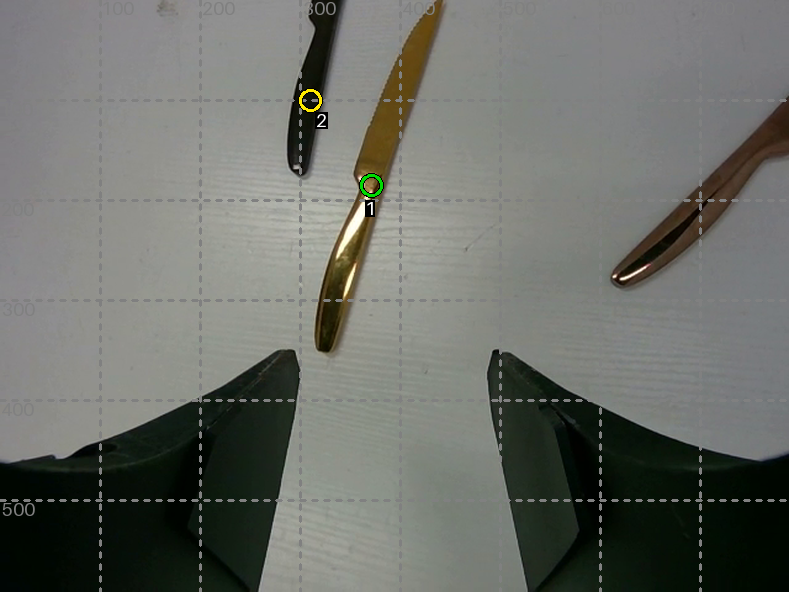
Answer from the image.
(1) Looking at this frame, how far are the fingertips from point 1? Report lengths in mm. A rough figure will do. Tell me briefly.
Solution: My estimate: 151 mm.
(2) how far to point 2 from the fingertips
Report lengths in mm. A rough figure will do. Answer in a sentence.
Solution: I estimate 201 mm.
